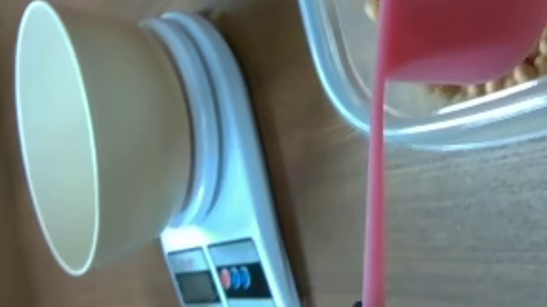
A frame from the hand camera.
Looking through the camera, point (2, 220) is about 44.5 in away.
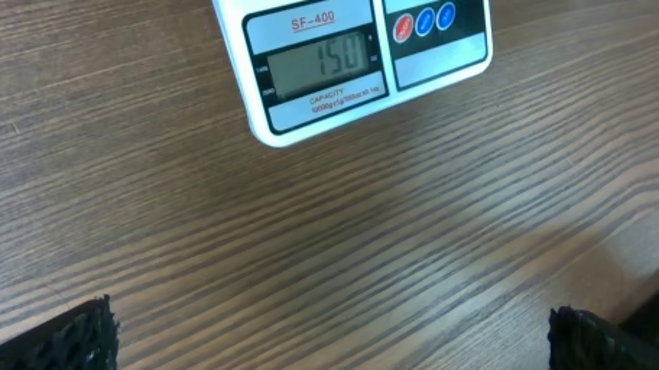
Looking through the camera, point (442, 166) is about 11.1 in away.
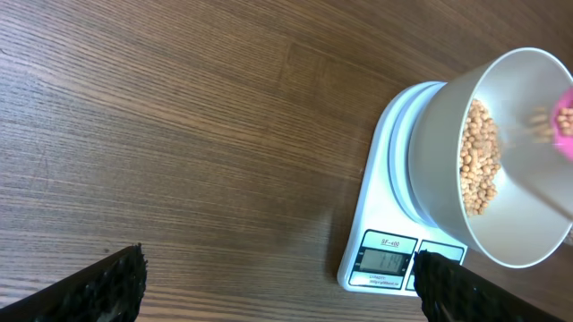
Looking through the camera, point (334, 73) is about 10.5 in away.
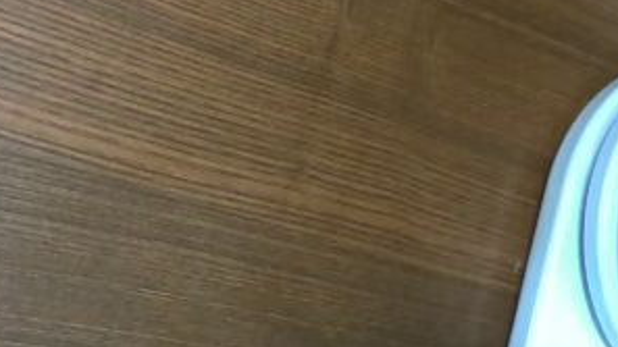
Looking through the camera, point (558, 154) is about 10.9 in away.
